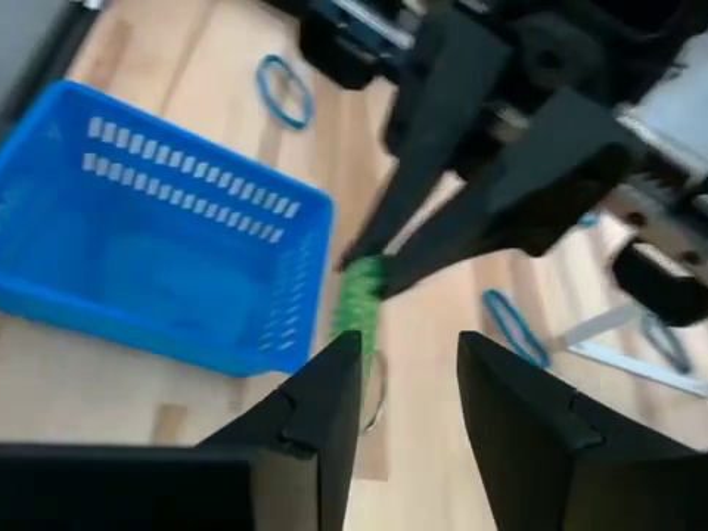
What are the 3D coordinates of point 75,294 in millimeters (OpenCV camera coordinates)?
(-142, 15, 248)

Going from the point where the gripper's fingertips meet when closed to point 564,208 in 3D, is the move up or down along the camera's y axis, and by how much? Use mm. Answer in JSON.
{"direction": "up", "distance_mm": 37}

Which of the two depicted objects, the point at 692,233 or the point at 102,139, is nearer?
the point at 692,233

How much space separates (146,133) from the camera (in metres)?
0.26

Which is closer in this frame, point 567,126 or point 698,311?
point 567,126

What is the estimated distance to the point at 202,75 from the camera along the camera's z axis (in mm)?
368

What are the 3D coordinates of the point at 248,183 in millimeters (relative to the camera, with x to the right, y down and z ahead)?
(-60, -47, 277)

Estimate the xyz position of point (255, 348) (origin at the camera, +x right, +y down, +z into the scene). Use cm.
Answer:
(-5.6, 4.7, 27.4)

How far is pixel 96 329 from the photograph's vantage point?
0.23 m

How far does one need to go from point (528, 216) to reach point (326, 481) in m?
0.12

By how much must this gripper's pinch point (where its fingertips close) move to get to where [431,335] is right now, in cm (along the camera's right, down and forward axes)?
(4.3, 3.2, 24.0)

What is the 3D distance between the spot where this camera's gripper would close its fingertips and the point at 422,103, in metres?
0.07

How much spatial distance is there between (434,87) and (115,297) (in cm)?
20.2

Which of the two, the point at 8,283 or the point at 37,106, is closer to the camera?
the point at 8,283

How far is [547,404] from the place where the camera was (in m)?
0.07

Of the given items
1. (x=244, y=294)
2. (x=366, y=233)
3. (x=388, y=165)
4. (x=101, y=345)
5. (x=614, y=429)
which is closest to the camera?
(x=614, y=429)

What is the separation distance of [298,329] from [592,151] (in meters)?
0.16

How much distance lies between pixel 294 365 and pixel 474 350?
14.1cm

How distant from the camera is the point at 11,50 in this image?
30.0 centimetres

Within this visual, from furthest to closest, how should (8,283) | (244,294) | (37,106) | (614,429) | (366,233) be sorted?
(244,294) > (37,106) > (8,283) > (366,233) > (614,429)

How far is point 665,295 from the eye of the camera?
0.554ft

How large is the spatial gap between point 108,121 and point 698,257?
26.8 centimetres

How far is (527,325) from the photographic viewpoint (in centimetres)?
40.5

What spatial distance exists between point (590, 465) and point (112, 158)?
279 mm

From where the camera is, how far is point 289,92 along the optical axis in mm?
407

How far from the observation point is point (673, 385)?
0.46 metres

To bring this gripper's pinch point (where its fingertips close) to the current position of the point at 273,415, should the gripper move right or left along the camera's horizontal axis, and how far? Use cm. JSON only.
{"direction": "left", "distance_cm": 2.5}
